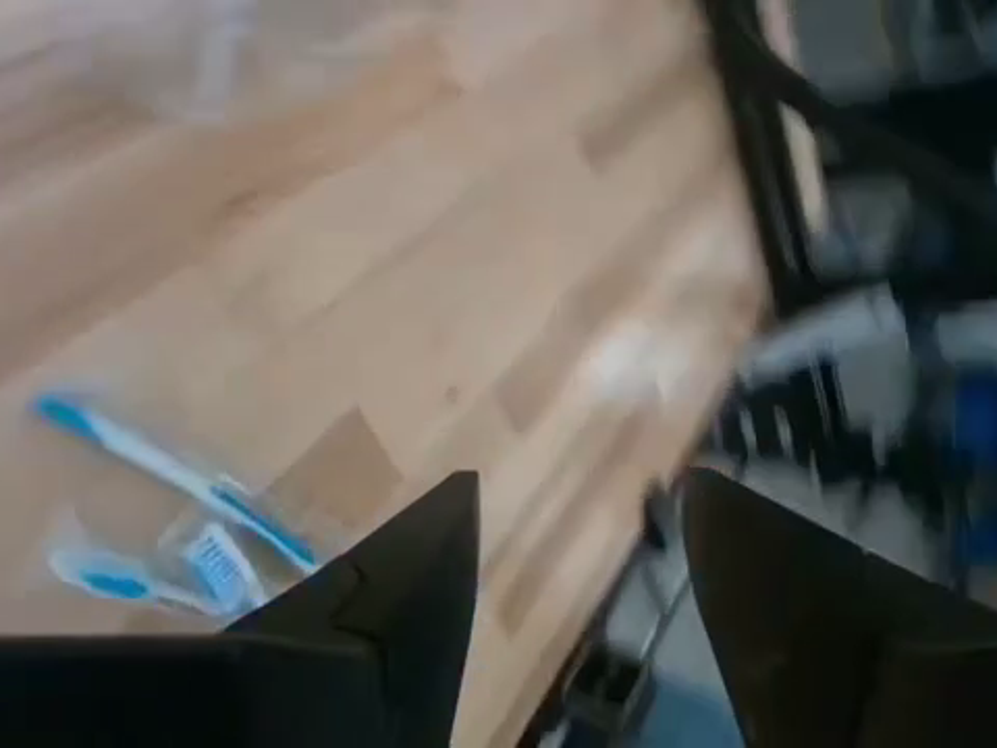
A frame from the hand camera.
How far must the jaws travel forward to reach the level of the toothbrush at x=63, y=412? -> 0.103 meters
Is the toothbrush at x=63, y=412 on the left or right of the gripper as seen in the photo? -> left
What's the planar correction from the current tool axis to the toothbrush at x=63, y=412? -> 0.161 meters to the left, 0.028 meters down
